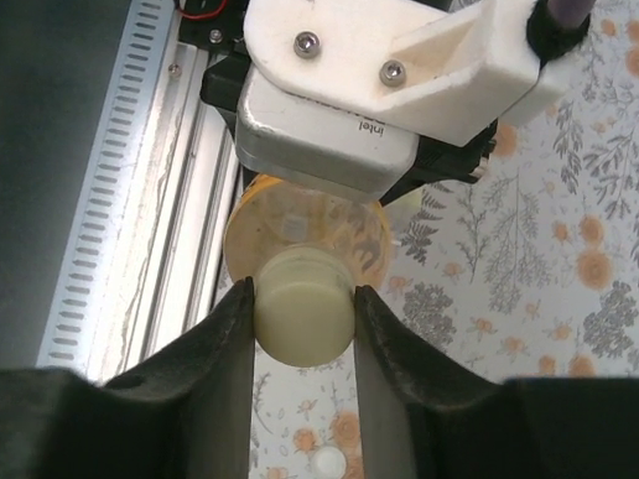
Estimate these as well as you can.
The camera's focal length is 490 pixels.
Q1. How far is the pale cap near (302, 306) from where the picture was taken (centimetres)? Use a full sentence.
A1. The pale cap near (302, 306) lies at roughly 13.2 centimetres from the camera.

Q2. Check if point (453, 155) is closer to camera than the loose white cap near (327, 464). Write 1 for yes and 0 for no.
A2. 1

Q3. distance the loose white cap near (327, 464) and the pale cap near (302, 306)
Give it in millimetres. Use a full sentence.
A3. Between the loose white cap near (327, 464) and the pale cap near (302, 306), the distance is 347 millimetres.

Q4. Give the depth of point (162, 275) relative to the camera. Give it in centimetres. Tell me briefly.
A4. The camera is separated from point (162, 275) by 42.7 centimetres.

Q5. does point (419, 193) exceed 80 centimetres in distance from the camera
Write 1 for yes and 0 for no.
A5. 0

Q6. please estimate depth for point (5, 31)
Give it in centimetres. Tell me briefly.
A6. Along the camera's viewing axis, point (5, 31) is 43.1 centimetres out.

